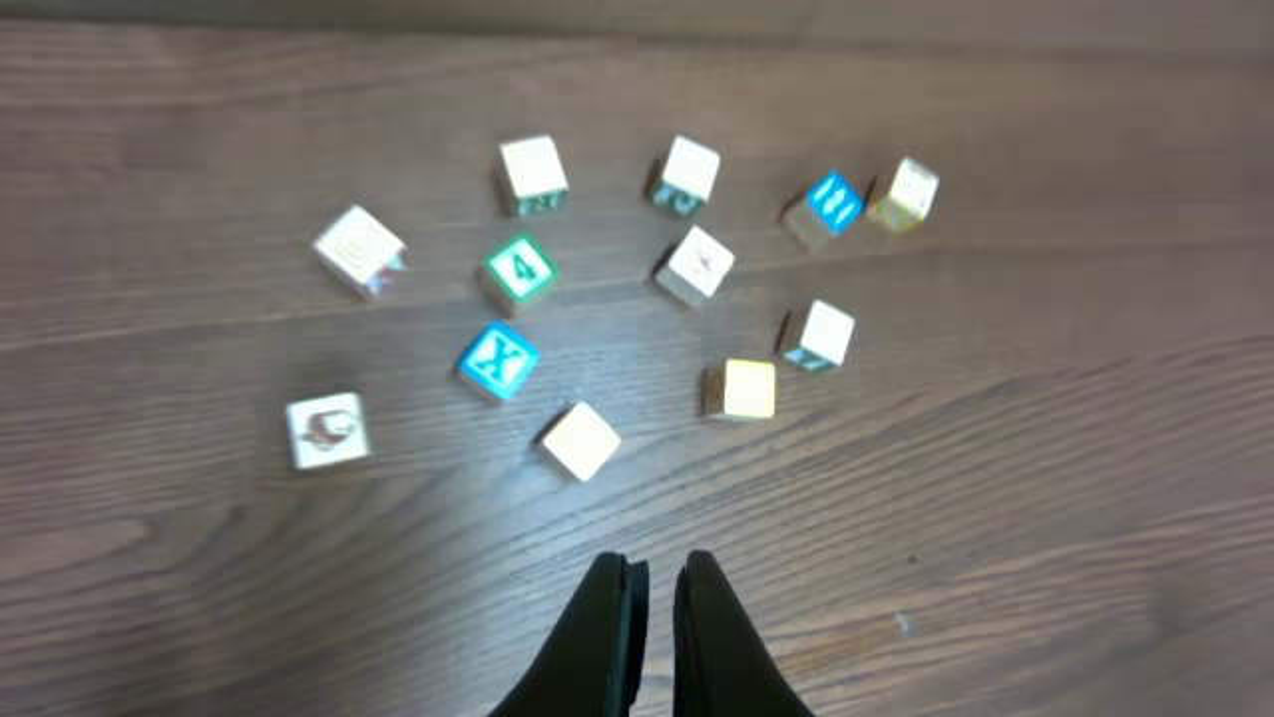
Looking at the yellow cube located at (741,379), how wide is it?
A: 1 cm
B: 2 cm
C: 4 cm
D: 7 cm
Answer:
C
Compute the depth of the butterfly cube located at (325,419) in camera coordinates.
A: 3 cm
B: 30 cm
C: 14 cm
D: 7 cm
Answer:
B
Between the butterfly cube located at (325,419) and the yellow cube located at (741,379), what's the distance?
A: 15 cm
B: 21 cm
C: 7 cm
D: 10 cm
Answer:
B
